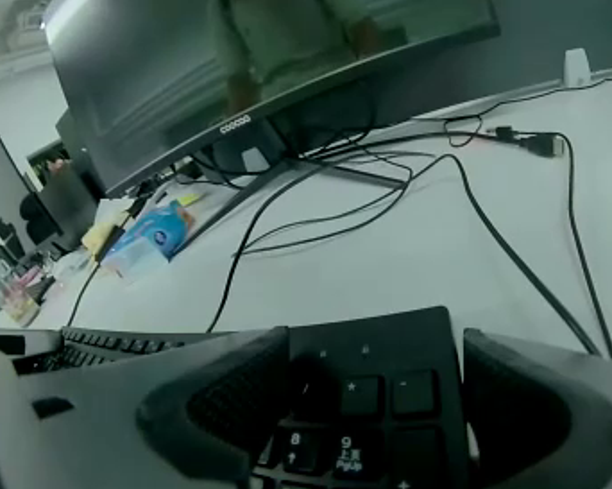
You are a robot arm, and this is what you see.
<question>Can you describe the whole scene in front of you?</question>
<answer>I'm looking across a white desk with a large dark screen on a stand and several black cables running over the surface. My two gripper fingers are at the bottom, close to a black keyboard. Further off on the left there is a blue package among other clutter.</answer>
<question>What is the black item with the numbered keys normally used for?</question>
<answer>It is normally used for typing text and numbers into a computer.</answer>
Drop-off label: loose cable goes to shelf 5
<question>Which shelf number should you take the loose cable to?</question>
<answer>The loose cable should go to shelf 5.</answer>
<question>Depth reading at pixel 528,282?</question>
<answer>11.4cm</answer>
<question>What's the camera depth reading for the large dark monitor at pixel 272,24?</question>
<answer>22.3cm</answer>
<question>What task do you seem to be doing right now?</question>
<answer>I seem to be reaching toward the number pad end of a black keyboard, perhaps to grip it or press a key.</answer>
